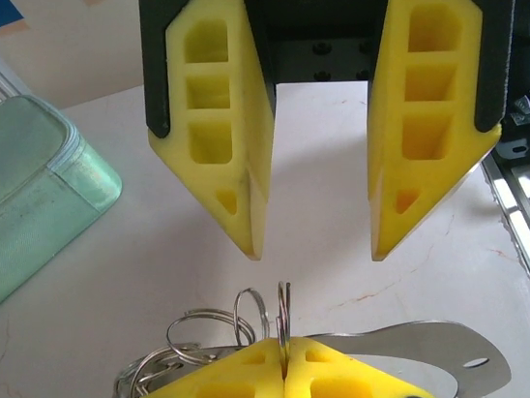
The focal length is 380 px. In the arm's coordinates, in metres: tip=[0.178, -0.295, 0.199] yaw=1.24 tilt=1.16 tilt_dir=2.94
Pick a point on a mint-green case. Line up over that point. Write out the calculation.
Mint-green case: at (42, 185)
Where the gripper would land: below the image
Error right in the image: about -0.294 m
Error up in the image: about 0.246 m
Image right, in the arm's axes = (cos(yaw), sin(yaw)) = (cos(1.24), sin(1.24)) = (0.325, 0.946)
Image up, in the arm's axes = (-sin(yaw), cos(yaw)) = (-0.946, 0.325)
Move = error right * image right + error up * image up = -0.294 * (0.325, 0.946) + 0.246 * (-0.946, 0.325) = (-0.328, -0.198) m
Goal = tip + move = (0.178, -0.295) + (-0.328, -0.198) = (-0.150, -0.493) m
Distance to move = sqrt((-0.328)^2 + (-0.198)^2) = 0.383 m
Lined up before moving (within 0.02 m)? 0.383 >= 0.02, so no
